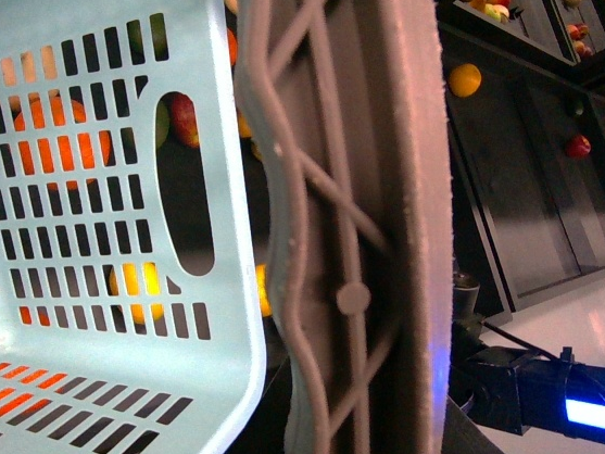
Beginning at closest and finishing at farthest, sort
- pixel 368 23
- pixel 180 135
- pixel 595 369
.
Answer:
pixel 368 23 → pixel 595 369 → pixel 180 135

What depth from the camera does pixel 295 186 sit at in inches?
2.56

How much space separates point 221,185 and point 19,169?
14.9cm

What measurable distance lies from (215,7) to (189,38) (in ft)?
0.07

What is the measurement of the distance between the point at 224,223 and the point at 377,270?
171 millimetres

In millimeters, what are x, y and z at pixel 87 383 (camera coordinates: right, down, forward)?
(-134, 98, 264)

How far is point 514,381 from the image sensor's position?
1.117ft

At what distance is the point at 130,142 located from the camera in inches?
10.47

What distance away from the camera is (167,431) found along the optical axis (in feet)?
0.72

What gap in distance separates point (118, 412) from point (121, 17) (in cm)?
21.9

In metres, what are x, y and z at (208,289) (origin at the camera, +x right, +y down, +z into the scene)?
(-0.056, 0.037, 0.254)

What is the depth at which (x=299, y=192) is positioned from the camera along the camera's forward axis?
6.5cm

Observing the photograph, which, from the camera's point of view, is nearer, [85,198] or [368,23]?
[368,23]

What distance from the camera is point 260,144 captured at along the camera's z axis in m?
0.07

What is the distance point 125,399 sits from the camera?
24.7cm

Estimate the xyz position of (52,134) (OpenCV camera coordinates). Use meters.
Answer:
(-0.153, -0.057, 0.265)

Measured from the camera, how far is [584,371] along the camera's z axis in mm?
322

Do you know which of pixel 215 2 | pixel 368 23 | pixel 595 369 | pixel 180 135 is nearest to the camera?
pixel 368 23

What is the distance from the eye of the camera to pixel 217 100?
0.22m

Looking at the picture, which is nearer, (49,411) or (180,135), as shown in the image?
(49,411)

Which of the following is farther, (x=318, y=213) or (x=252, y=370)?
(x=252, y=370)

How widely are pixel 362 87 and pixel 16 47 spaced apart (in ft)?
0.90

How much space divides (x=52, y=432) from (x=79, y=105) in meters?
0.19
